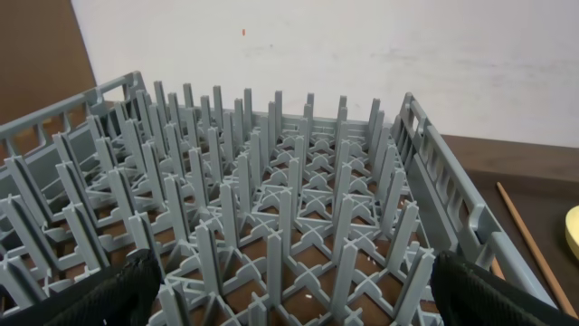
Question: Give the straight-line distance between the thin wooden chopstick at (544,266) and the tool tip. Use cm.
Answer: Approximately 34.2 cm.

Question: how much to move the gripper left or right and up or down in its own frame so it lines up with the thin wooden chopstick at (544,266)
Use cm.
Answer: Right 26.2 cm, down 15.7 cm.

